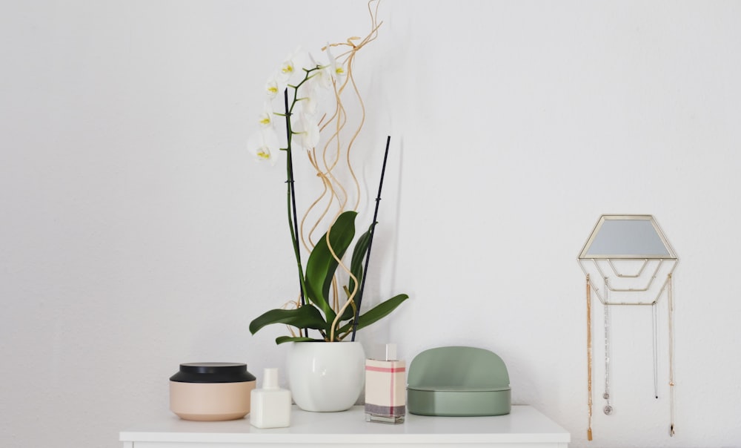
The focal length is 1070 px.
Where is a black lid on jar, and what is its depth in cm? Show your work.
Position in the image: (213, 373)
Endpoints: (170, 377), (254, 375)
Size in the image = sqrt((254 - 170)^2 + (377 - 375)^2) = 84 px
Actual size ≈ 14.4 cm
Distance = focal length * actual size / size in the image = 1070 * 14.4 / 84 = 183.4 cm
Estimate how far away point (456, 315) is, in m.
2.058
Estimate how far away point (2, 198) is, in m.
2.069
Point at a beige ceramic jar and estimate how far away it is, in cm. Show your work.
Position in the image: (211, 391)
Endpoints: (170, 394), (254, 388)
Size in the image = sqrt((254 - 170)^2 + (394 - 388)^2) = 84 px
Actual size ≈ 14.3 cm
Distance = focal length * actual size / size in the image = 1070 * 14.3 / 84 = 182.2 cm
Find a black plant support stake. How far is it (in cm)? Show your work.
Position in the image: (292, 193)
Endpoints: (285, 89), (307, 336)
Size in the image = sqrt((307 - 285)^2 + (336 - 89)^2) = 248 px
Actual size ≈ 45.0 cm
Distance = focal length * actual size / size in the image = 1070 * 45.0 / 248 = 194.2 cm
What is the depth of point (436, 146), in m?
2.092
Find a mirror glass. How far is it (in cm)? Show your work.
Position in the image: (626, 239)
Endpoints: (589, 238), (665, 239)
Size in the image = sqrt((665 - 589)^2 + (239 - 238)^2) = 76 px
Actual size ≈ 14.6 cm
Distance = focal length * actual size / size in the image = 1070 * 14.6 / 76 = 205.6 cm
